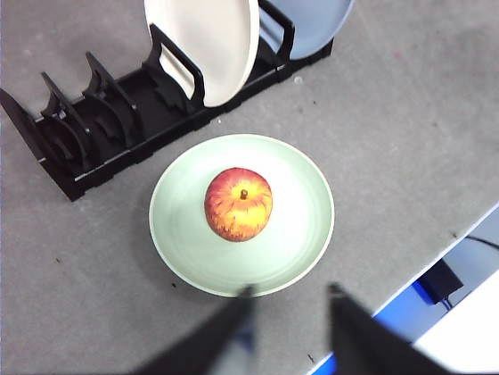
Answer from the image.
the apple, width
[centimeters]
6.8
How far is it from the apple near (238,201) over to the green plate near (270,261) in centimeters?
8.0
